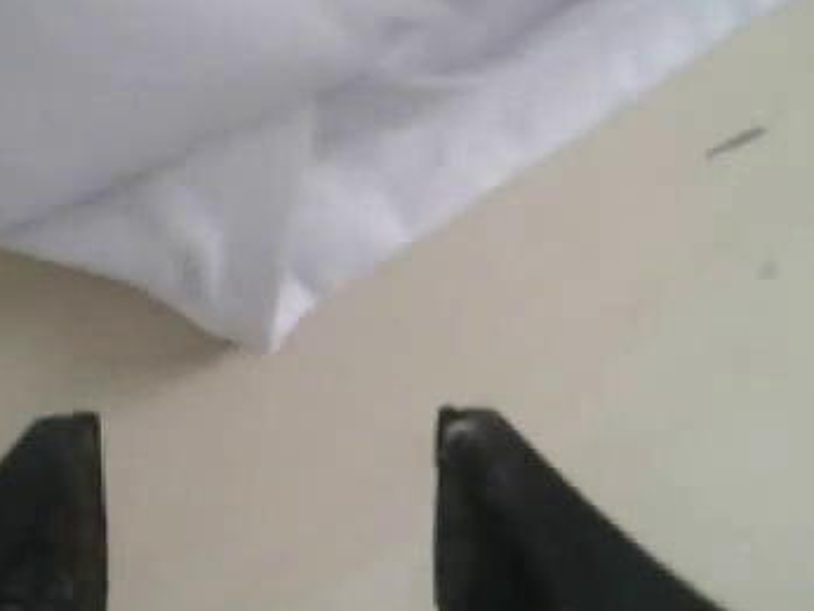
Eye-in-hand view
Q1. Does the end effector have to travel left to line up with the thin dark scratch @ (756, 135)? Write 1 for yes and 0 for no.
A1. 0

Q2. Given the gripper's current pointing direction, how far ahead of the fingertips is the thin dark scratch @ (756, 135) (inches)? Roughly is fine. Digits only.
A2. 5

